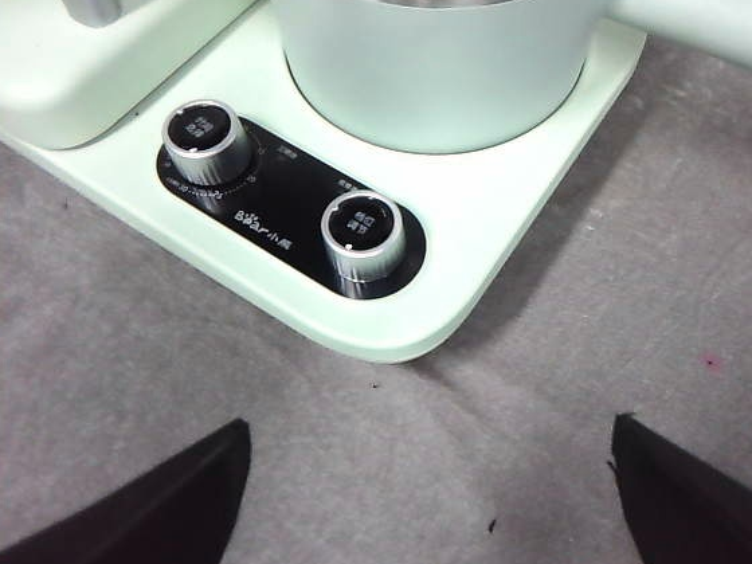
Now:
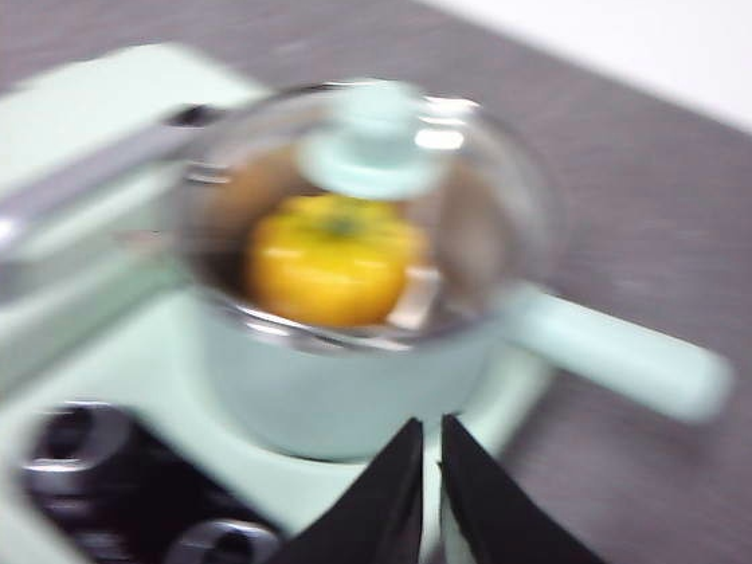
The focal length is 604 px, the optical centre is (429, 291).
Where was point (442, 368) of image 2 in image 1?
[538, 25]
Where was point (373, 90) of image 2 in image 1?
out of view
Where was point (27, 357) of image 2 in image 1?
[145, 73]
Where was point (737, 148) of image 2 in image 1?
out of view
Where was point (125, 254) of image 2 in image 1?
out of view
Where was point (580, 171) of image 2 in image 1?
out of view
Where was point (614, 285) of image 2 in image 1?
out of view
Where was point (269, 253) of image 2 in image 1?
out of view
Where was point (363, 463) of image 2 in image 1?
[461, 153]
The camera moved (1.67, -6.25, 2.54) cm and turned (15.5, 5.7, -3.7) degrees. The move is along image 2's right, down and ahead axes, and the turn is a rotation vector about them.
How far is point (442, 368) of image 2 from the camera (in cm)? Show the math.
Same point in image 1: (538, 25)
Lens distortion: small
With the camera's turn undone = (538, 25) rotated by (-15.5, -5.7, 3.7) degrees = (481, 210)
Disparity in y = 210 - 368 = -158 px
Pixels from centre = 210 - 291 = -81 px
Depth = (focal length × move down - pixels from centre × move ahead) / disparity = (604 × (-6.25) - (-81) × 2.54) / (-158) = (-3775 - (-205.74)) / (-158) = -3569.26 / (-158) = 22.6 cm
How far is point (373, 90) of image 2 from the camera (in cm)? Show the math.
Same point in image 1: out of view, so can't triangulate
Estimated depth ≈ 22.2 cm
